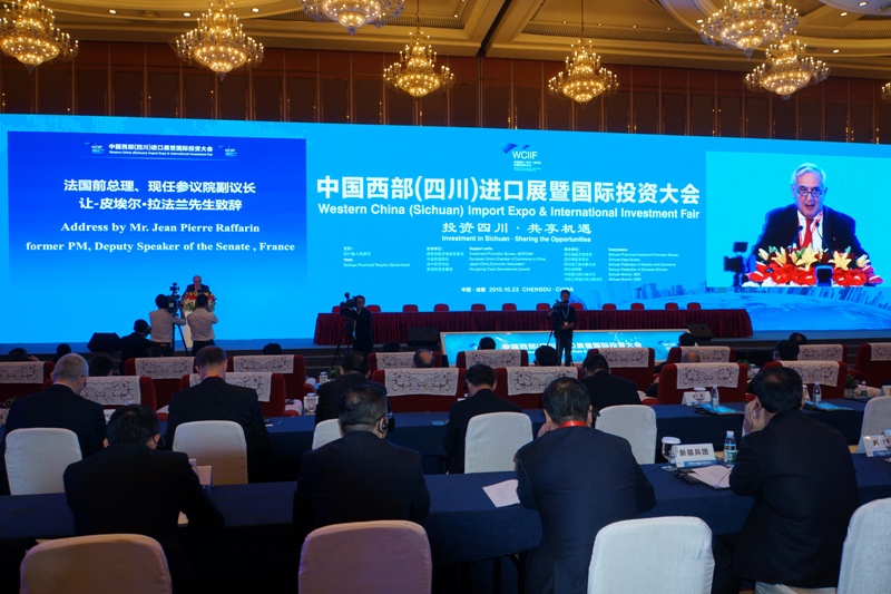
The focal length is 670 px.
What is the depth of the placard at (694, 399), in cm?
538.9
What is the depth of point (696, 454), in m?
3.62
